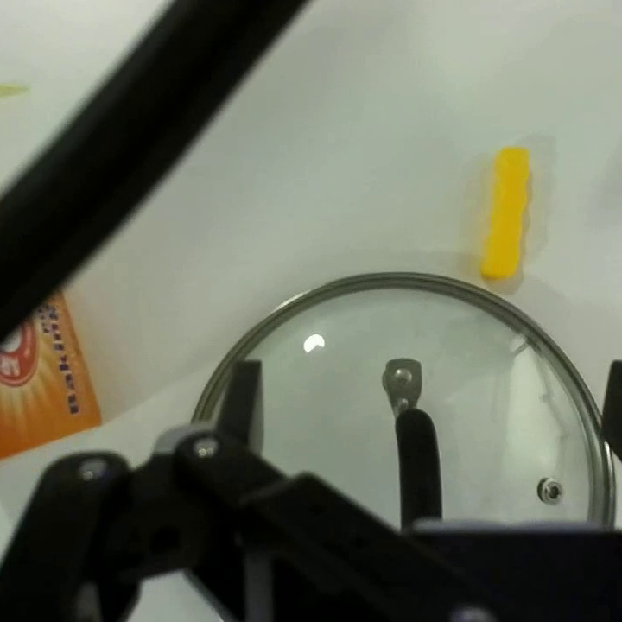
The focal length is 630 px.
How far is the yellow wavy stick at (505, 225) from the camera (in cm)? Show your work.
Real size ≈ 5.5 cm
Edges: (497, 280), (517, 147)
Apparent size = √((517 - 497)² + (280 - 147)²) = 134 px
Depth = focal length · real size / apparent size = 630 · 5.5 / 134 = 25.9 cm
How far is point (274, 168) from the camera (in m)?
0.268
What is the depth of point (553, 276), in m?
0.266
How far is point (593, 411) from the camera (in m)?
0.254
